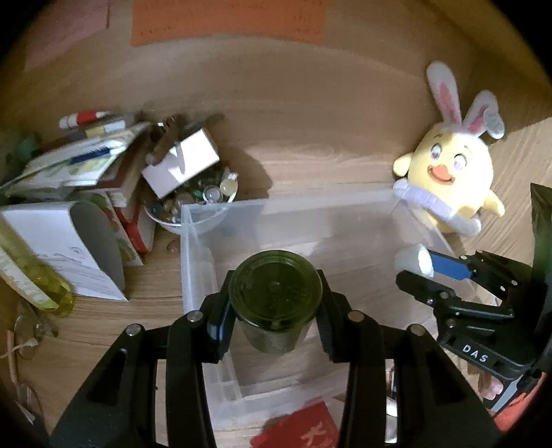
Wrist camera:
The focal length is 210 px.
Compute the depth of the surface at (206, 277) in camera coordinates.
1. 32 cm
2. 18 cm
2
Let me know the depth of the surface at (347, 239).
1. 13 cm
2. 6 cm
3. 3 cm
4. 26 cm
4
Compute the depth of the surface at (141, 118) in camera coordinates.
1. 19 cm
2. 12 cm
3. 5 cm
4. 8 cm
1
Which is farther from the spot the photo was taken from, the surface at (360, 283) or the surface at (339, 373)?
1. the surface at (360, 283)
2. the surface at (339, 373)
1
